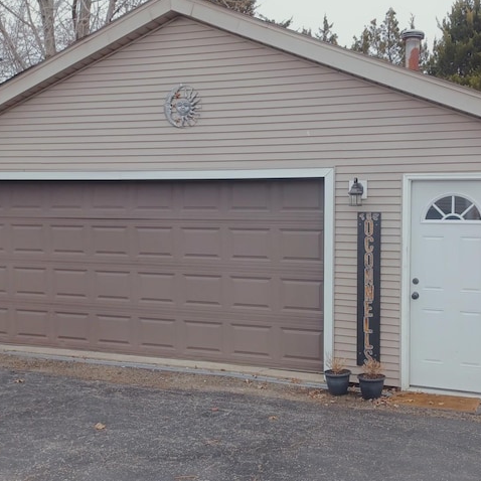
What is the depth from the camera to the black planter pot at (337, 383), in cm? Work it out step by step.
Opposite edges: (342, 368), (342, 395)
True size across the view ≈ 26.1 cm
Size in pixels = 395 − 368 = 27 px
Focal length ≈ 680 px
Distance from the camera = focal length × true size ÷ size in pixels = 680 × 26.1 ÷ 27 = 657.3 cm
